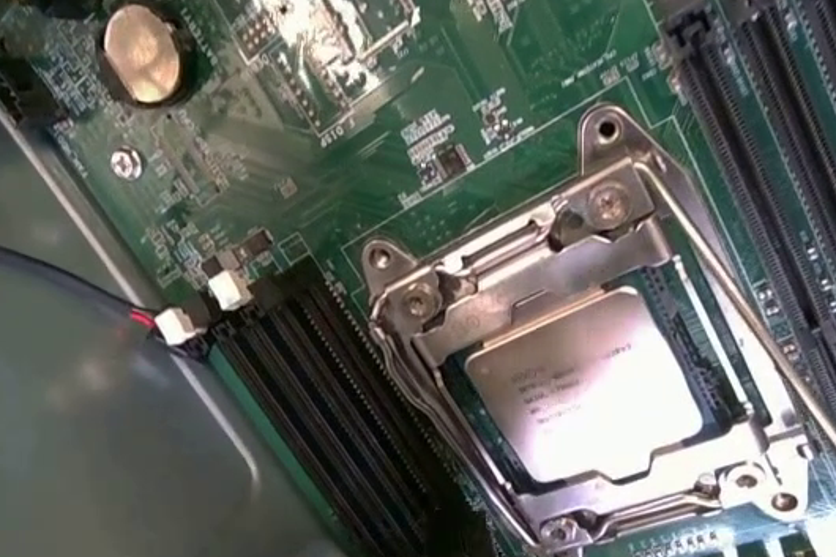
Prompt: If a laser pointer held at the socket put its dot on the cpu, in which direction across the image was it shining, right or left?
A. right
B. left
Response: A.

Prompt: If the cpu started tipping sideways toward the coin battery at (x=144, y=56), which side of the cpu, left or right as the camera sees it, would need a brace?
A. left
B. right
Response: A.

Prompt: If you need the shorter item, which of the coin battery at (x=144, y=56) or the cpu should you not choose?
A. the coin battery
B. the cpu
Response: B.

Prompt: When carrying the coin battery at (x=144, y=56) past obstacles, does the arm need more clearance than with the cpu?
A. no
B. yes
Response: A.

Prompt: If someone viewed this photo upside down, would the socket look higher than the coin battery at (x=144, y=56) to them?
A. yes
B. no
Response: A.

Prompt: A gripper sweeps horizontally across the image from the right edge to the left edge. Which does it pass first, the socket or the coin battery at (x=144, y=56)?
A. the coin battery
B. the socket
Response: B.

